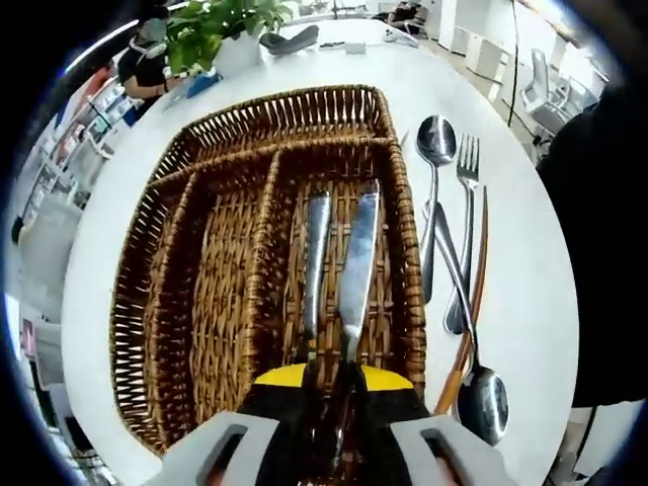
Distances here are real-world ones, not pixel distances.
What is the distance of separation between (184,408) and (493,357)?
0.255 m

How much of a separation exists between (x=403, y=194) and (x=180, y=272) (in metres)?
0.174

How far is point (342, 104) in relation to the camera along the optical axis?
0.181 metres

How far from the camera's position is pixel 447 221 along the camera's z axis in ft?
0.526

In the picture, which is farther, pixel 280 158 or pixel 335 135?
pixel 335 135

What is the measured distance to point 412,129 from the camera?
20.0 centimetres

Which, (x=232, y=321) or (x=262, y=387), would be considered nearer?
(x=262, y=387)

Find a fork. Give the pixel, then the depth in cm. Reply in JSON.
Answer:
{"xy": [469, 172], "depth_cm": 17.4}

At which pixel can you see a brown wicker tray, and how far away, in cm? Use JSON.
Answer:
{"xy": [152, 253], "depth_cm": 17.2}

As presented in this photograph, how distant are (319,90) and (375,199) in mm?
136

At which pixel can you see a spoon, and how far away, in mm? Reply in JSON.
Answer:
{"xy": [437, 141], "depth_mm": 165}

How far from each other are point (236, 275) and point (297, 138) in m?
0.156

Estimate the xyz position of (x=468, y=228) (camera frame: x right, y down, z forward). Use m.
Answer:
(0.113, -0.030, 0.157)

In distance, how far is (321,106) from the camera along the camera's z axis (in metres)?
0.184

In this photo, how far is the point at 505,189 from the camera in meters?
0.166

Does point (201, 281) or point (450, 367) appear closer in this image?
point (450, 367)

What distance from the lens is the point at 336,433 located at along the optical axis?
0.100 meters

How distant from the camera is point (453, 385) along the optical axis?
0.392ft

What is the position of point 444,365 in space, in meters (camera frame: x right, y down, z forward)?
(0.077, 0.072, 0.126)

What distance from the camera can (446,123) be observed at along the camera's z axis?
0.163 metres
